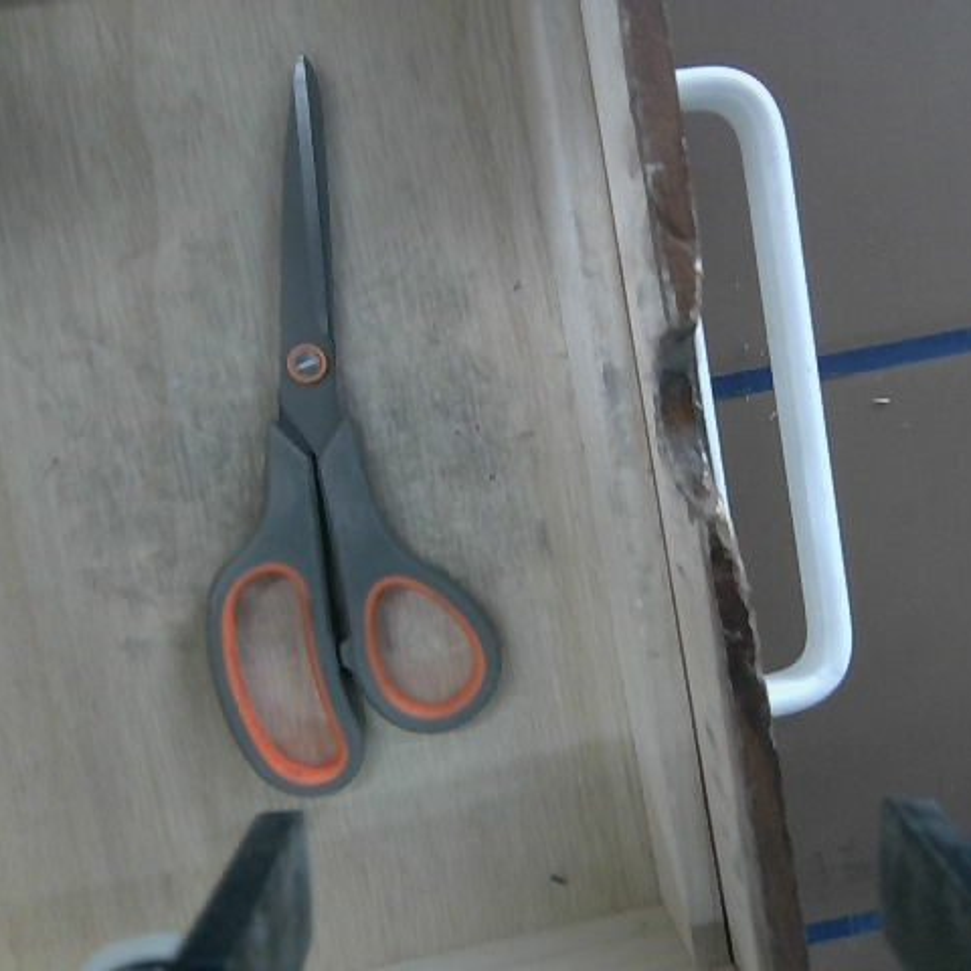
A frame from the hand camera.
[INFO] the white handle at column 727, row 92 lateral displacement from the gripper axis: 0.04 m right
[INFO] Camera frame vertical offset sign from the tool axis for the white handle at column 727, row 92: up
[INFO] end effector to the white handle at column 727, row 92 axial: 0.09 m
